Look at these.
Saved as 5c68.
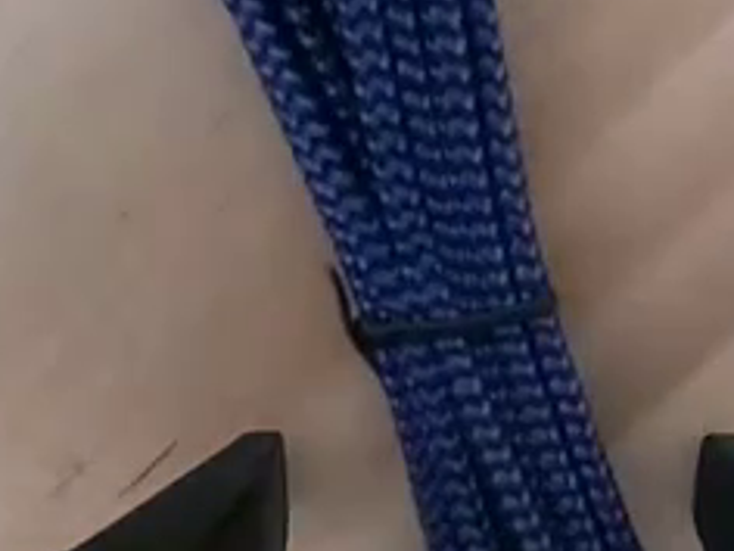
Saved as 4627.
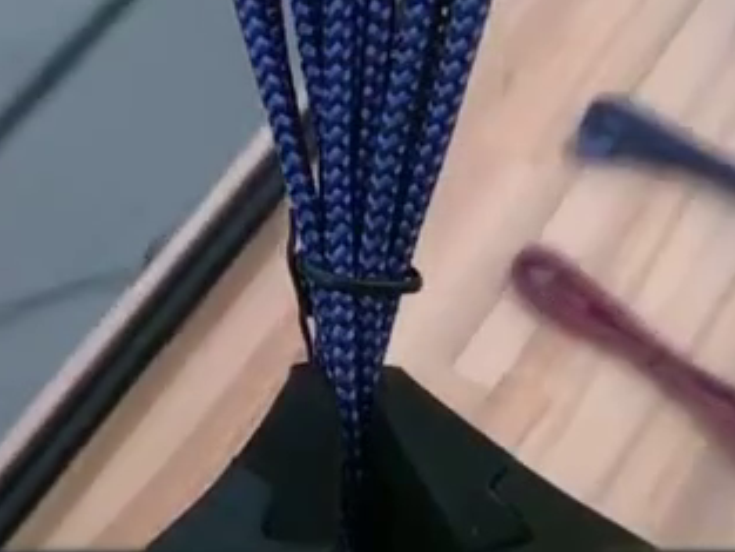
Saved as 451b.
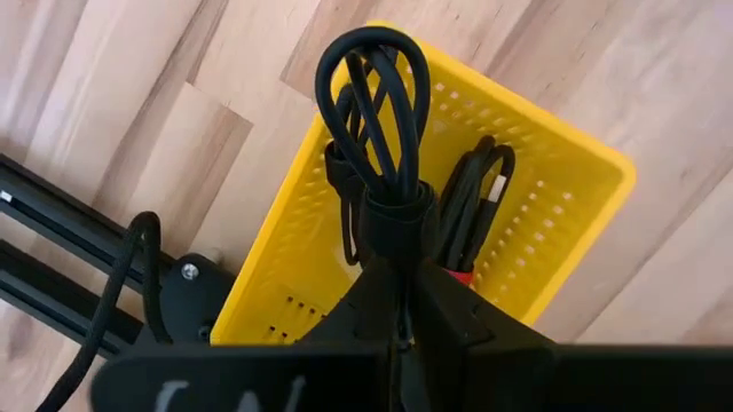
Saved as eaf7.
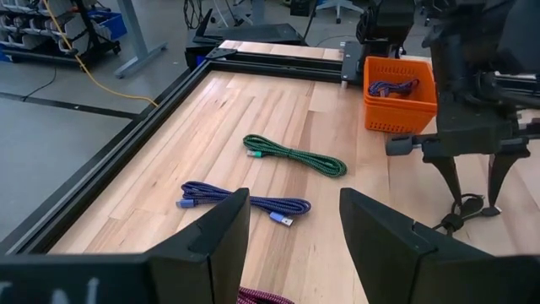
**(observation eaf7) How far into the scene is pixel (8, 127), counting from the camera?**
~202.1 cm

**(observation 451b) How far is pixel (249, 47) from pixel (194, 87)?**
~4.1 cm

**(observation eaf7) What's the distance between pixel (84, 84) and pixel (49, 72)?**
~53.6 cm

